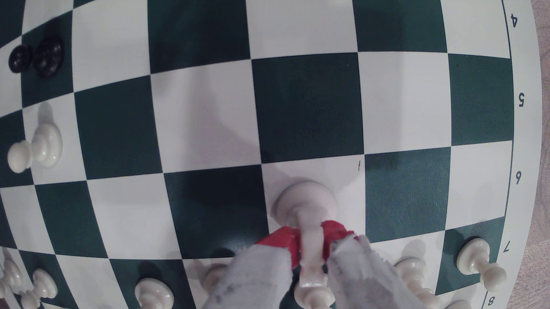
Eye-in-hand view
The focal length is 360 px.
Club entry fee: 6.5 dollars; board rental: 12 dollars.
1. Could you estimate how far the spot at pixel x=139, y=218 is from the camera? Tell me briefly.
5.1 inches, roughly.
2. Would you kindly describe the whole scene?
A gripper with red near its tips is closed around a white chess piece above a green and white chessboard. More white pieces stand along the near side of the board, and a dark piece is near the left edge. Numbers are printed along the board's right border.
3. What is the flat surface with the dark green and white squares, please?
A chessboard.
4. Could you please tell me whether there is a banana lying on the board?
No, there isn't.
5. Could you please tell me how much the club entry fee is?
The club entry fee is 6.5 dollars.
